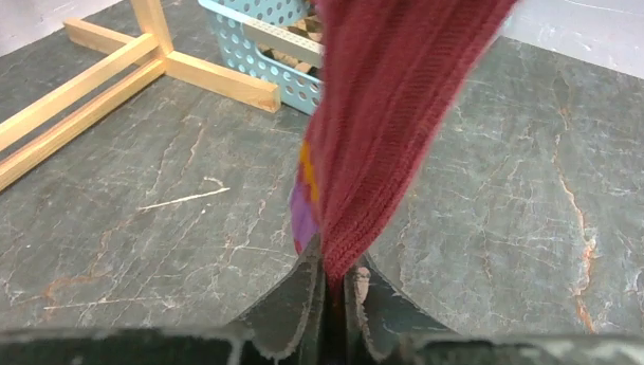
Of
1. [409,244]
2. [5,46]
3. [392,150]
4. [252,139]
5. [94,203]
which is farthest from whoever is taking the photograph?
[5,46]

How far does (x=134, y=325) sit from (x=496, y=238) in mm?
250

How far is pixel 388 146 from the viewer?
103mm

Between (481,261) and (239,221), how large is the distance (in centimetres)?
17.4

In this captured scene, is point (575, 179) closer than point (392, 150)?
No

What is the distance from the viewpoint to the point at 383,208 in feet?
0.366

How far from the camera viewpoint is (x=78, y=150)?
1.297 feet

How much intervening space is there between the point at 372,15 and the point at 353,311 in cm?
5.9

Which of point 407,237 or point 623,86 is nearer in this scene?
point 407,237

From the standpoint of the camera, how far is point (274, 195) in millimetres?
355

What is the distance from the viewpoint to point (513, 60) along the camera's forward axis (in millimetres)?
474

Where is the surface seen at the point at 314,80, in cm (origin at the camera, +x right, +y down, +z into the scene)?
(-0.6, -8.3, 37.4)

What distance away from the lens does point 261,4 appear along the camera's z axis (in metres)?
0.461

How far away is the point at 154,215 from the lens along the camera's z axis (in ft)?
1.132

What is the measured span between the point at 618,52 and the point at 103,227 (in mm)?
527

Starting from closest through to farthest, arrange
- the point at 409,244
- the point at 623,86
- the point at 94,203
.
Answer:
the point at 409,244, the point at 94,203, the point at 623,86

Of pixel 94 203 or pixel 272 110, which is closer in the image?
pixel 94 203

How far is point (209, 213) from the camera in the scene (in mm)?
345

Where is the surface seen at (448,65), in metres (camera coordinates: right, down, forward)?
(0.025, -0.023, 0.088)

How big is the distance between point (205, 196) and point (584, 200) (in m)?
0.292

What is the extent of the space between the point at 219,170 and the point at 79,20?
277mm

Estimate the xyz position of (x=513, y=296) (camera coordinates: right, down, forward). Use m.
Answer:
(0.124, 0.074, 0.289)

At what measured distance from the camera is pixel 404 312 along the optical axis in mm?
84
